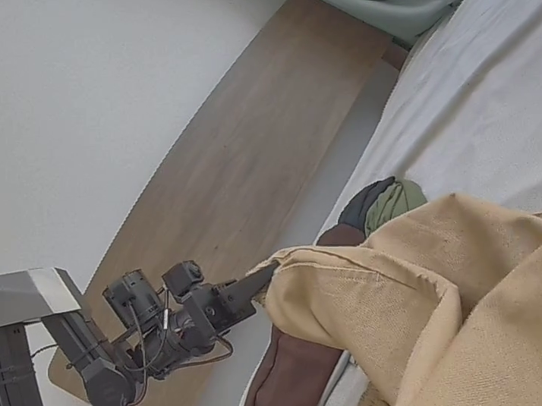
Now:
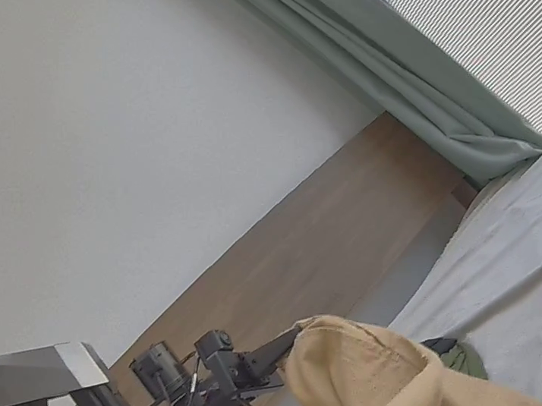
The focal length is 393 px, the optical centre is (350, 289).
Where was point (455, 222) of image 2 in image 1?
[390, 84]
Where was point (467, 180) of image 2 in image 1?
[396, 41]
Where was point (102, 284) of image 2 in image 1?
[47, 231]
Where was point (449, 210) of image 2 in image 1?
[381, 74]
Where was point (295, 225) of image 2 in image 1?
[225, 121]
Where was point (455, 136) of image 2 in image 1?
out of view
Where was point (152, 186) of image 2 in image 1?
[73, 121]
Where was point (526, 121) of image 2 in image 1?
out of view
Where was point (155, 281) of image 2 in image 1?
[98, 213]
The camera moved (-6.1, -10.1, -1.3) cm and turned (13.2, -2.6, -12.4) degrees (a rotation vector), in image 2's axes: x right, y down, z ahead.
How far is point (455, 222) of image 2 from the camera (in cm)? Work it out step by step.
In image 1: (390, 84)
Lens distortion: too large to triangulate
Estimated depth: about 140.7 cm
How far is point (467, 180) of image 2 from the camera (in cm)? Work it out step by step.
In image 1: (396, 41)
Lens distortion: too large to triangulate
Estimated depth: about 143.4 cm
